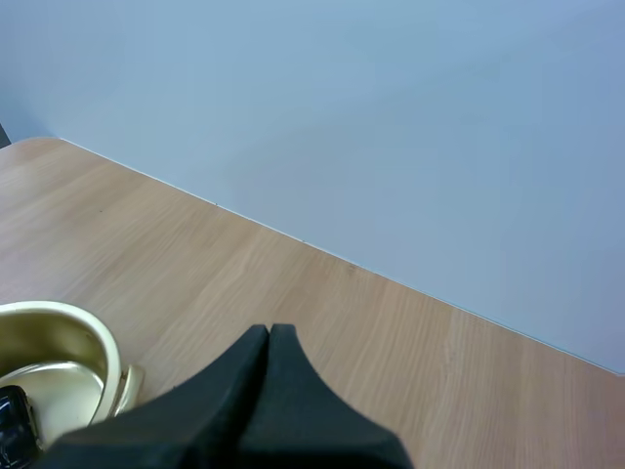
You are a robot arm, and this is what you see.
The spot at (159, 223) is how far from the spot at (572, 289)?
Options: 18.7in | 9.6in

18.7in

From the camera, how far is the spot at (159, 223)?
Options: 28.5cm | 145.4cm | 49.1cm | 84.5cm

49.1cm

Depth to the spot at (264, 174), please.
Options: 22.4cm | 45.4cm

45.4cm

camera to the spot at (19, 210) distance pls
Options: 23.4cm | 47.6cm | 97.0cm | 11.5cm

47.6cm

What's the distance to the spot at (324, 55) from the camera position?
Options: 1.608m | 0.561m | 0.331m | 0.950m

0.331m

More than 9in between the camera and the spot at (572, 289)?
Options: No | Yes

Yes

